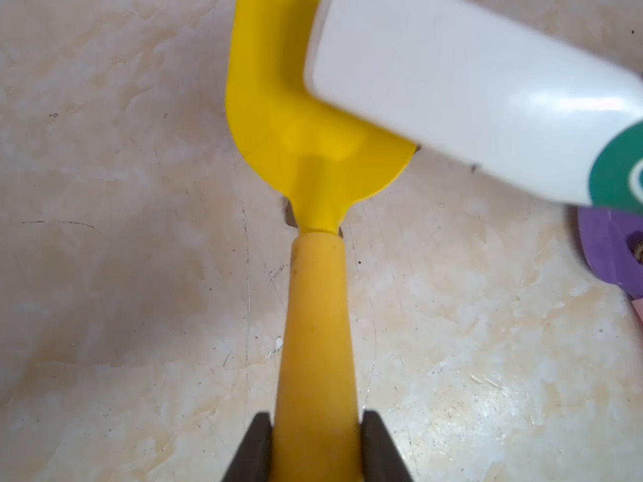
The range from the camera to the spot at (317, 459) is 2.9 in.
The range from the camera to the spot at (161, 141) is 9.3 in.
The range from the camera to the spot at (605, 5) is 11.5 in.
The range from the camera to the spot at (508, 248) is 9.8 in.
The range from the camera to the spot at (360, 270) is 9.3 in.
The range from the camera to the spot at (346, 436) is 3.1 in.
